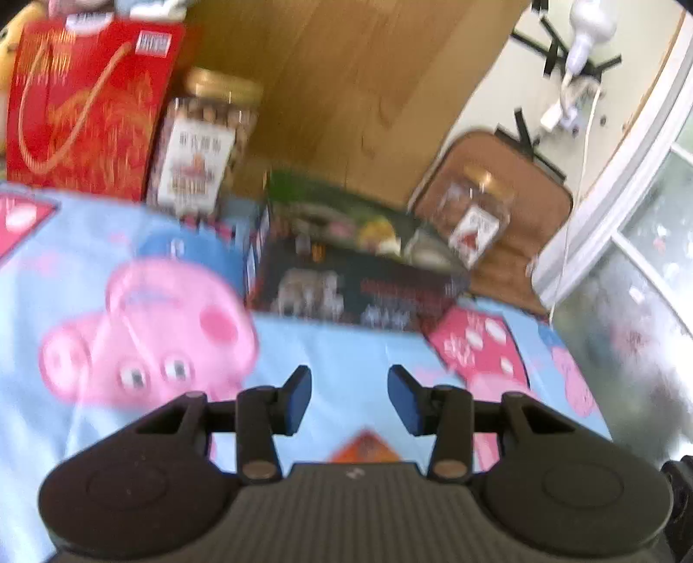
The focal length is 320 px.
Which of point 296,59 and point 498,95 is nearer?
point 296,59

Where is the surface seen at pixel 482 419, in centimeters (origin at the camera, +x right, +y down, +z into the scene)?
(4.0, 3.8, 9.0)

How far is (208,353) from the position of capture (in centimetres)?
20.5

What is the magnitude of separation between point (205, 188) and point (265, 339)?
0.17m

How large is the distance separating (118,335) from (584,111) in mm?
701

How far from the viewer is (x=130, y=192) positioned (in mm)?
269

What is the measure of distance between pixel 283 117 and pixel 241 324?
0.30 m

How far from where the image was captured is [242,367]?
0.695 ft

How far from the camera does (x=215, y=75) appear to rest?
22.5 cm

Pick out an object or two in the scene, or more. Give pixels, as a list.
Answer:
- red gift bag (87, 108)

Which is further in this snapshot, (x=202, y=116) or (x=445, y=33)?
(x=445, y=33)

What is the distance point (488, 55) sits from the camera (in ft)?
1.15

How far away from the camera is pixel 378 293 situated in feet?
0.90

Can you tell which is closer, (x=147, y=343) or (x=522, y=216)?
(x=147, y=343)

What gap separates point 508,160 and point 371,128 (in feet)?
0.81

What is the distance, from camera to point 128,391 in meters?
0.15

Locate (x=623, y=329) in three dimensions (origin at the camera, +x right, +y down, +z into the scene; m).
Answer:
(0.552, 0.066, 0.488)

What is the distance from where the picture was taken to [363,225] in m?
0.37
